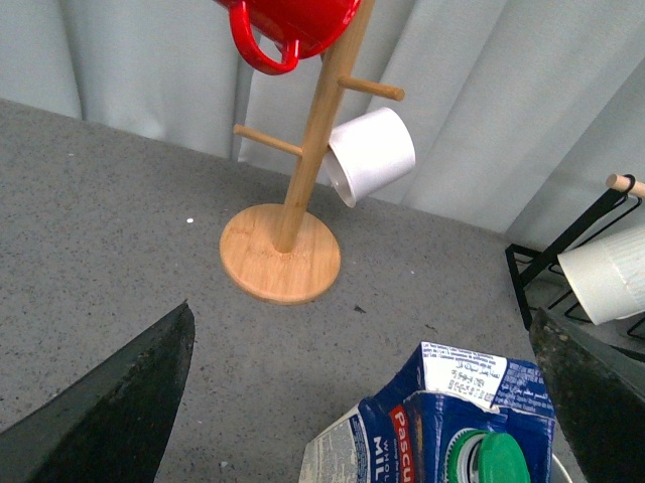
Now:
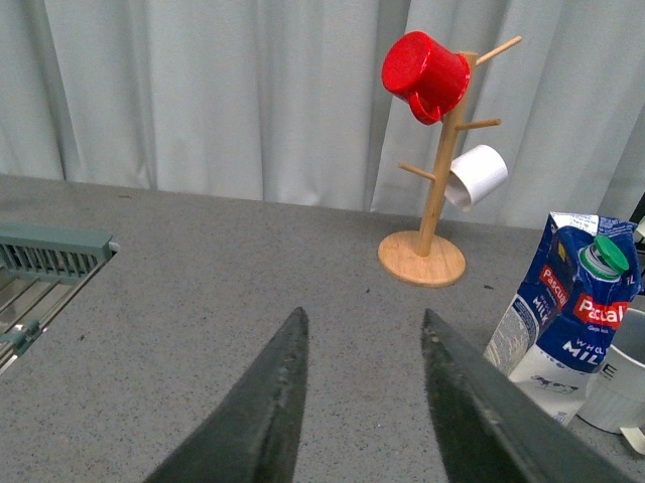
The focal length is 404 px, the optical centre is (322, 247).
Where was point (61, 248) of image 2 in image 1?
out of view
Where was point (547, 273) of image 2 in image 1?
[400, 418]
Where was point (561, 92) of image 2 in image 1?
[523, 42]
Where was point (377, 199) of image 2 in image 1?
[246, 147]
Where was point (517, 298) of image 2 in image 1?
[358, 415]
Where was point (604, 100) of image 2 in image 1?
[575, 68]
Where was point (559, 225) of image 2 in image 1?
[428, 386]
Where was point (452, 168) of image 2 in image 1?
[330, 141]
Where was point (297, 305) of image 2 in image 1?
[55, 323]
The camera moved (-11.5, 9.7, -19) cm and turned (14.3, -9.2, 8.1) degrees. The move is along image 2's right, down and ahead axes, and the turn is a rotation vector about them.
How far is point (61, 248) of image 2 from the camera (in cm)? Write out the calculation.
Match in image 1: out of view, so can't triangulate
Depth ≈ 59.8 cm
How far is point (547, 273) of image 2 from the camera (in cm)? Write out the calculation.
Match in image 1: (400, 418)
Lens distortion: small
With the camera's turn undone = (400, 418) rotated by (-14.3, 9.2, -8.1) degrees = (526, 547)
Parallax in y = 547 − 273 = 274 px
Pixels from centre = 547 − 247 = 300 px
Depth = (focal length × move down − pixels from centre × move ahead) / parallax = (404 × 9.7 − 300 × (-19)) / 274 = (3918.8 − (-5700)) / 274 = 9618.8 / 274 = 35.1 cm
